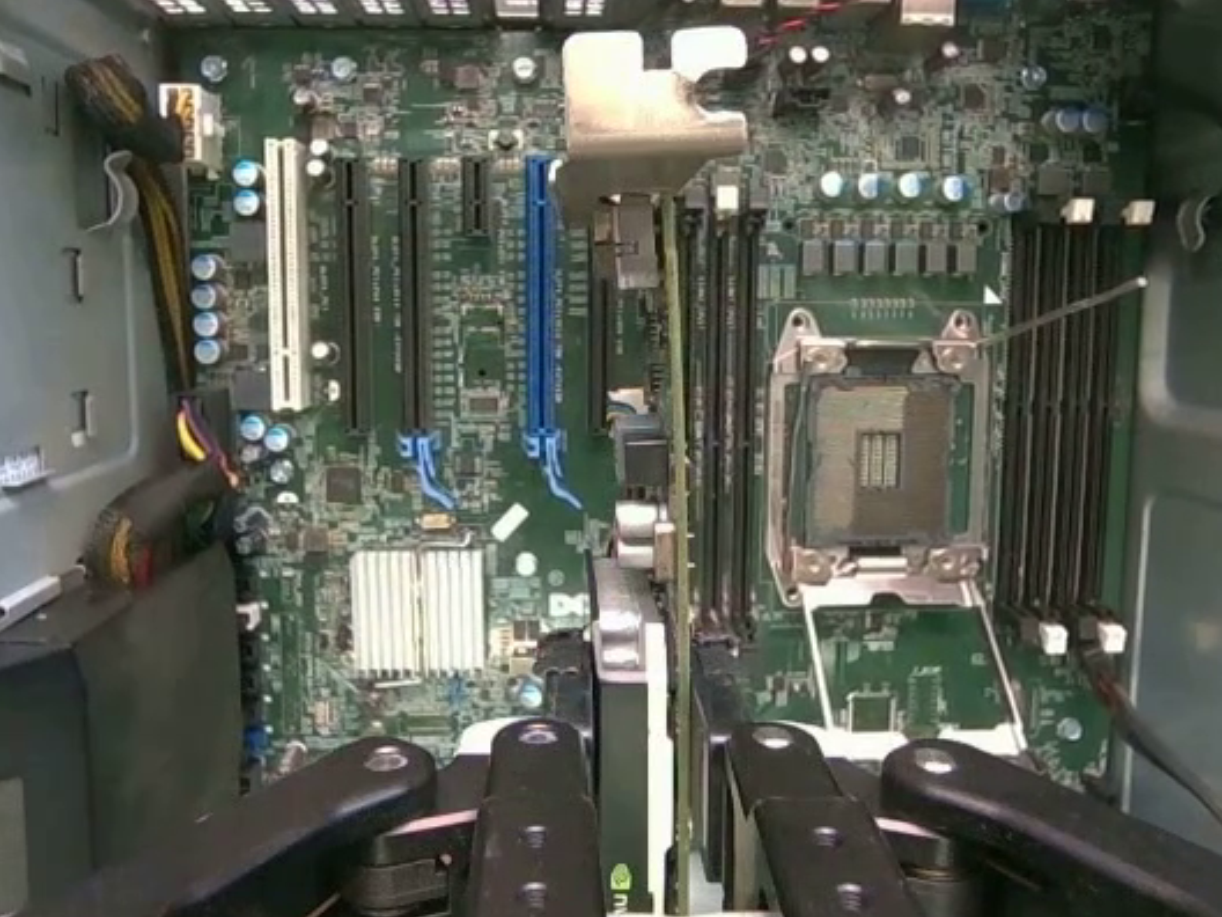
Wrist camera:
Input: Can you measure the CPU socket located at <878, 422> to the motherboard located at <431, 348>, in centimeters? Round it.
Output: 15cm
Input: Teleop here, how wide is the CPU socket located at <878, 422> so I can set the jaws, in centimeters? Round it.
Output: 8cm
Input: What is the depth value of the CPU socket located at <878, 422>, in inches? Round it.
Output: 12in
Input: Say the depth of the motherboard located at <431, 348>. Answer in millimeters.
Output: 302mm
